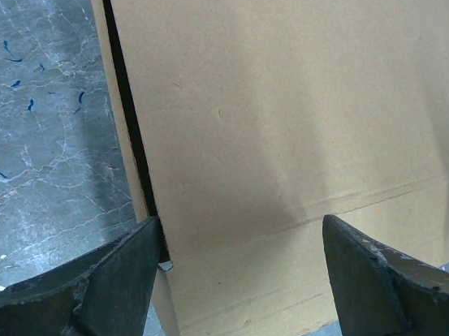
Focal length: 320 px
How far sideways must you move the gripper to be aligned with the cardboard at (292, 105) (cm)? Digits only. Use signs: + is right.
+2.8
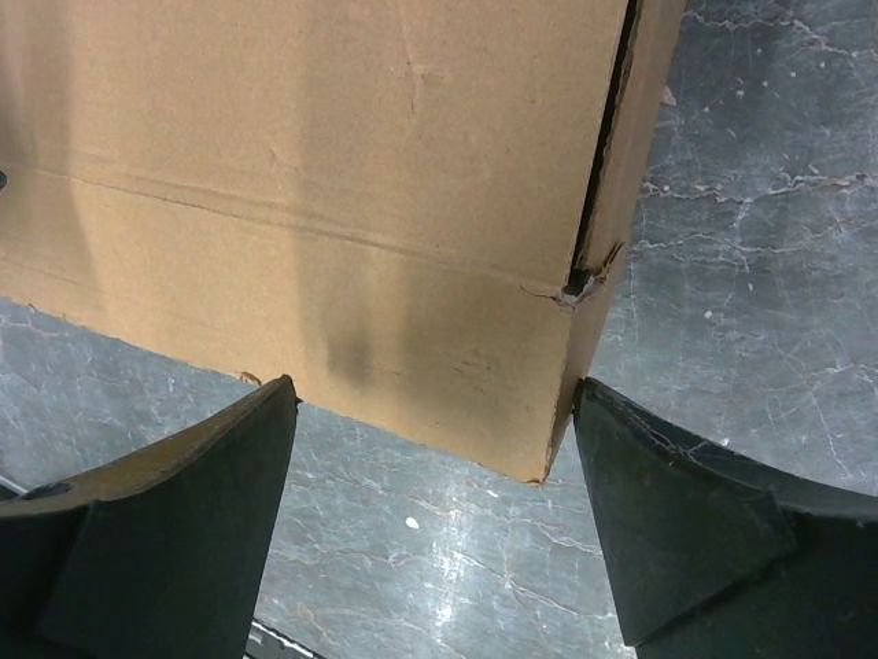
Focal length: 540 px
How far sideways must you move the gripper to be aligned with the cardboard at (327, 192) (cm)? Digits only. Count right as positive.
-2.6
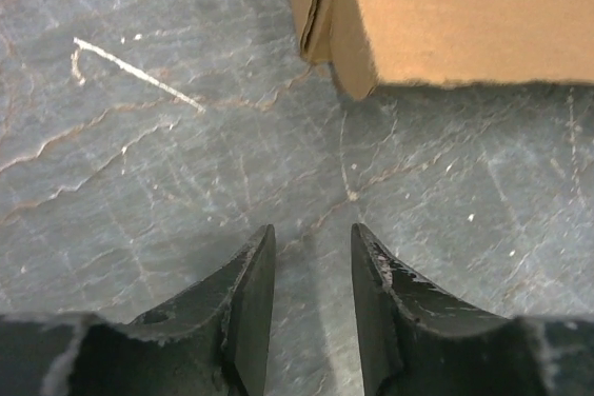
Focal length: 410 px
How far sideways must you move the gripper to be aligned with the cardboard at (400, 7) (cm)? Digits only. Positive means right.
+3.3
